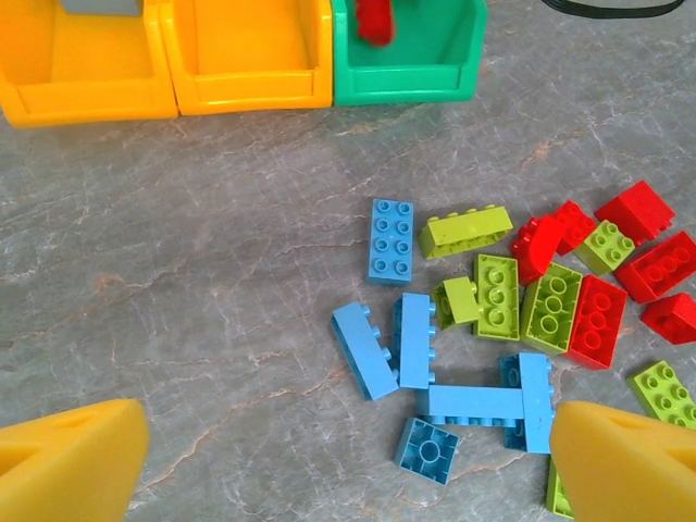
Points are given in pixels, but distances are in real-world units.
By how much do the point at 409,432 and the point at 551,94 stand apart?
344mm

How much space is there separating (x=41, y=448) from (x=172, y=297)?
0.832 ft

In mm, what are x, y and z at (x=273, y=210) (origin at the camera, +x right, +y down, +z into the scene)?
(-55, -41, 341)

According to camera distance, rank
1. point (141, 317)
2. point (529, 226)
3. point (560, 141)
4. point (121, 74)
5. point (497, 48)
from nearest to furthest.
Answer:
point (141, 317) < point (529, 226) < point (121, 74) < point (560, 141) < point (497, 48)

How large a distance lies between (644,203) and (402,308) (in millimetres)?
222

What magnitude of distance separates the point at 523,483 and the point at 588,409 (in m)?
0.255

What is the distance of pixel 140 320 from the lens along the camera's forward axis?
0.303m

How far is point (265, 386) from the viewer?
0.973 feet

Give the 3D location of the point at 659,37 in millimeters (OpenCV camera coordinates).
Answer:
(337, -239, 452)

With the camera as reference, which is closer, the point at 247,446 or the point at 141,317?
the point at 247,446

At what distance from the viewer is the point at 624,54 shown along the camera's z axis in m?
0.439

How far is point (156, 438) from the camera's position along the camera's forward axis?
279mm

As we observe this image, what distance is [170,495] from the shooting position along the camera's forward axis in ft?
0.884

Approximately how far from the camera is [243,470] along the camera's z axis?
0.278 m

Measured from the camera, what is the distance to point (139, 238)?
323 millimetres

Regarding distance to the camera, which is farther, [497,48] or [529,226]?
[497,48]

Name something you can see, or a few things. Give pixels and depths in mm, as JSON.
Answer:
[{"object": "legos", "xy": [499, 291], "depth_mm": 326}]

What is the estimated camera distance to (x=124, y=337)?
0.978 ft
